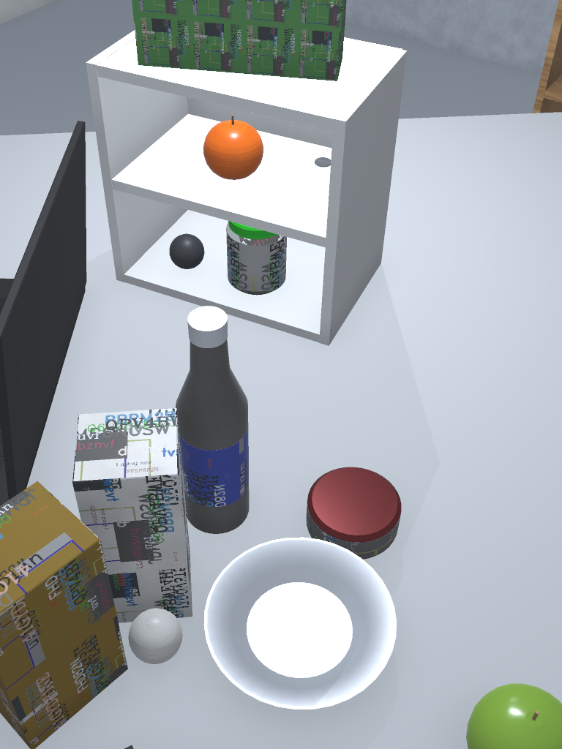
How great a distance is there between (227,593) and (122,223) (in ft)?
1.582

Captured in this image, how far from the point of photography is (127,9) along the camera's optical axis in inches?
164.06

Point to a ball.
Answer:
(155,635)

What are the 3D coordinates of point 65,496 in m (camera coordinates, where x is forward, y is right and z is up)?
(0.815, -0.204, -0.115)

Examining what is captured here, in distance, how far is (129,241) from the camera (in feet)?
3.402

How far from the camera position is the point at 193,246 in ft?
3.383

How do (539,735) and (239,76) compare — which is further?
(239,76)

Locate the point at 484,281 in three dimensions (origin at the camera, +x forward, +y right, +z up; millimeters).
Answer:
(1073, 254, 116)

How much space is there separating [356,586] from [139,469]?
0.790ft

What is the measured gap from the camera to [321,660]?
69.4cm

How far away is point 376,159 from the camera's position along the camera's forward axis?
0.926 meters

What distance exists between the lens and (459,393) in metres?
0.926

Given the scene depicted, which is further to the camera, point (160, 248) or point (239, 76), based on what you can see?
point (160, 248)

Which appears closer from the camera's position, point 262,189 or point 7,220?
point 262,189

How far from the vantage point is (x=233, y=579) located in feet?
2.403

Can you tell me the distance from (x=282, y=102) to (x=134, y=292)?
0.330 m

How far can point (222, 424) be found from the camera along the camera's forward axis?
2.269 feet

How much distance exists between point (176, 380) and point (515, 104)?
9.859ft
